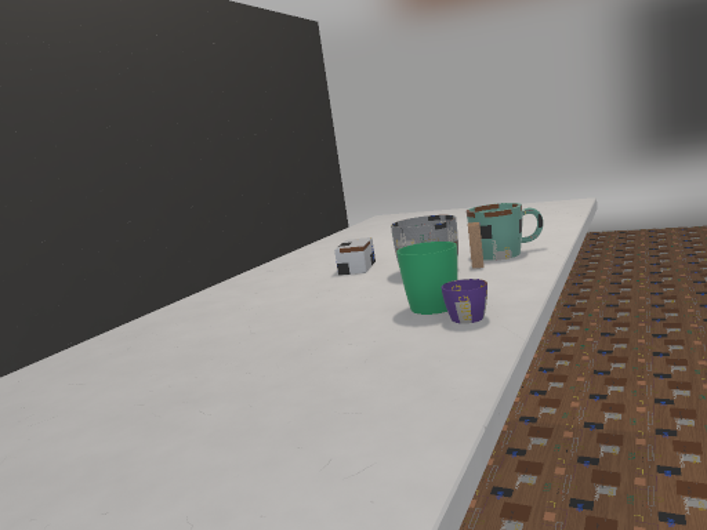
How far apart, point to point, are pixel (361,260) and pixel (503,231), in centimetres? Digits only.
24.0
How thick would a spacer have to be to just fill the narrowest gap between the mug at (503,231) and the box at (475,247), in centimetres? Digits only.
1.6
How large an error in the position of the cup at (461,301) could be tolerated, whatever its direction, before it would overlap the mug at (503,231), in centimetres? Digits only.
25.0
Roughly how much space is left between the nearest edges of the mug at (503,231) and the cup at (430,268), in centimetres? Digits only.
19.6
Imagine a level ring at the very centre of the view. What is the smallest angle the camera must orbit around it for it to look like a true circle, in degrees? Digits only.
78
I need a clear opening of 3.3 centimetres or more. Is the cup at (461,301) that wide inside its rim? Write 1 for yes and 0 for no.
1
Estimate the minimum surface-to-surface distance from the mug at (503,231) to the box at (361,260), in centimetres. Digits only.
17.7
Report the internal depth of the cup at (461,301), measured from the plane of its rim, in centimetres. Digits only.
3.5
